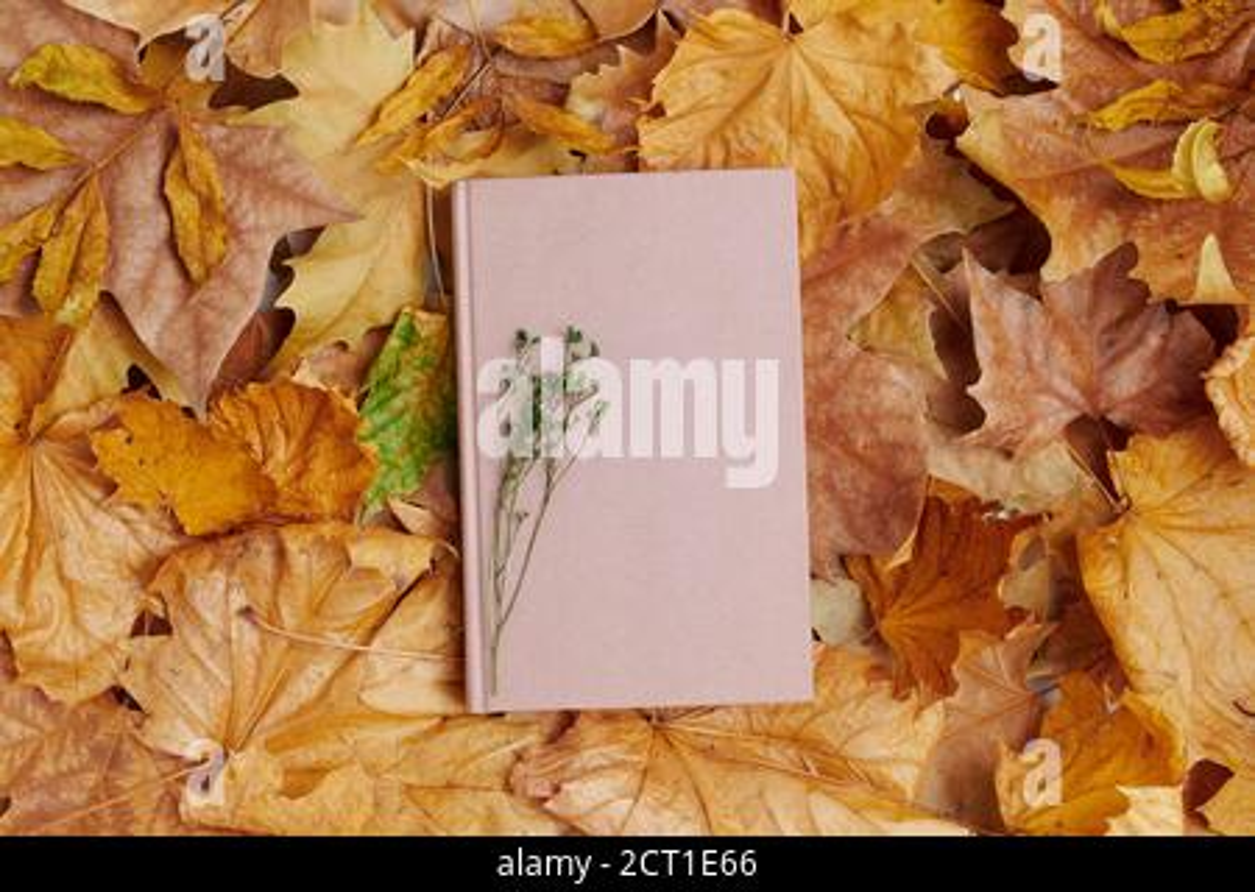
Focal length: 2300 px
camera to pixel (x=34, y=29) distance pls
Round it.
36 inches
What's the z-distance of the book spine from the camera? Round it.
36 inches
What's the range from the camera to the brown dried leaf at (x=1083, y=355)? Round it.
36 inches
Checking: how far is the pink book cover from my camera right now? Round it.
36 inches
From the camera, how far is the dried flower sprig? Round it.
36 inches
